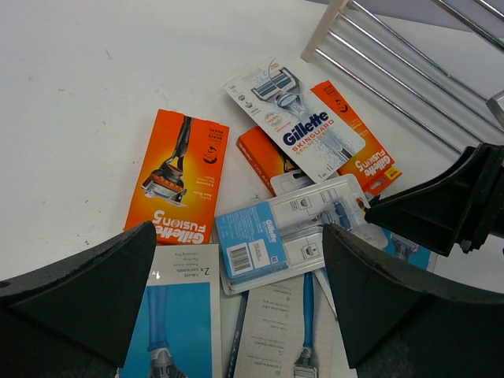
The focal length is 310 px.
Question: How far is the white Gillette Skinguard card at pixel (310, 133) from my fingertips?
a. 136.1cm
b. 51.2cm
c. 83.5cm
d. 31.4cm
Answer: d

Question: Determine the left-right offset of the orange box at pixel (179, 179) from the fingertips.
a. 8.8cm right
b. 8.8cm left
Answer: b

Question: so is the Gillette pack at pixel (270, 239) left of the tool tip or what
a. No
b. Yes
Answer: a

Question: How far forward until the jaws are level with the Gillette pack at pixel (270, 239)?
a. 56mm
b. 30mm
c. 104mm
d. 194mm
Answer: c

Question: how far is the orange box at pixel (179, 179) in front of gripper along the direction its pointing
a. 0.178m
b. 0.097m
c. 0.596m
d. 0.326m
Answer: a

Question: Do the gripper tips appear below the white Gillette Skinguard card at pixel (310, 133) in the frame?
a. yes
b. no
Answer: a

